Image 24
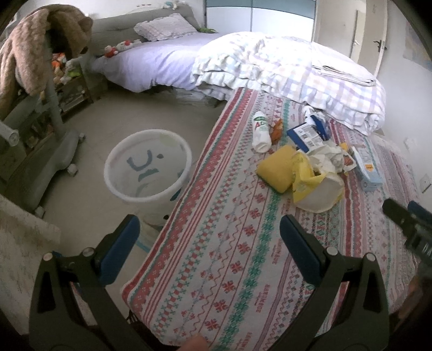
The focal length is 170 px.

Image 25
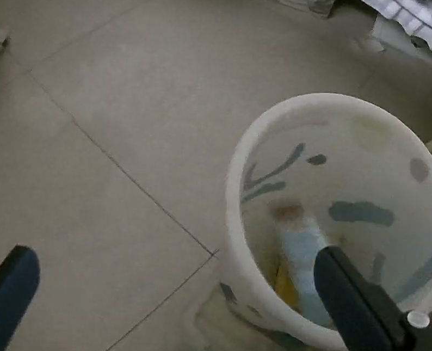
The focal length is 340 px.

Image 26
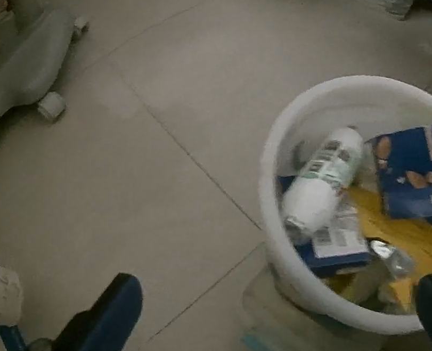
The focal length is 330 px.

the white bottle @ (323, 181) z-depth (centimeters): 21.8
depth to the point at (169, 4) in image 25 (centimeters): 79.9
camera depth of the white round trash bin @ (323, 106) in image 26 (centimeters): 22.9
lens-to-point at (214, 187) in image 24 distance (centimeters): 25.9
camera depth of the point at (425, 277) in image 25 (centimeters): 20.3
